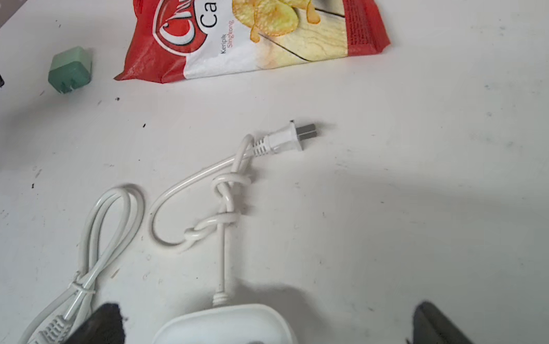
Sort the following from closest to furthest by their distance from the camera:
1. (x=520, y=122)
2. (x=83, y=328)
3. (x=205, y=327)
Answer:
(x=83, y=328) → (x=205, y=327) → (x=520, y=122)

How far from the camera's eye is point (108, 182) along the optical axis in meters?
0.346

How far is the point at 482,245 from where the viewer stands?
0.252 metres

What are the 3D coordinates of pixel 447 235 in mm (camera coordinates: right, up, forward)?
(122, -40, 259)

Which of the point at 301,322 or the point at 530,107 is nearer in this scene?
the point at 301,322

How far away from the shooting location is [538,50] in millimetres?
308

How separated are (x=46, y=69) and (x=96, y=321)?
19.15 inches

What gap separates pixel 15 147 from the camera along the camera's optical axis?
399mm

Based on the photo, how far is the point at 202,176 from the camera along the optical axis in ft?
1.063

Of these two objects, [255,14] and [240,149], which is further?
[255,14]

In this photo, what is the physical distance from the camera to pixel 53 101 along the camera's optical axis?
423 mm

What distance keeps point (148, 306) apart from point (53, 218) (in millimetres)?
141

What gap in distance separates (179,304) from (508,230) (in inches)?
9.46

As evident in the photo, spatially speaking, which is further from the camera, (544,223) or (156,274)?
(156,274)

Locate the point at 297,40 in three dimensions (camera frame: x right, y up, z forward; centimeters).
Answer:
(2.4, 12.5, 34.1)

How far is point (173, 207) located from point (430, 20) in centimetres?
31.1

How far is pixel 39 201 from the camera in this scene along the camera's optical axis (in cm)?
35.4

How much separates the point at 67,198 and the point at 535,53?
45.8cm

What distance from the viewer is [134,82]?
1.333 feet

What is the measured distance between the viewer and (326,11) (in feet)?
1.118

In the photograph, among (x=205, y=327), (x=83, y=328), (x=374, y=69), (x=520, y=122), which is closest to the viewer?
(x=83, y=328)

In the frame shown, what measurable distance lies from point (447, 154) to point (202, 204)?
207 millimetres

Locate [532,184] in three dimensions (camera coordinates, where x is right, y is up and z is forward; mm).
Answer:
(186, -7, 262)
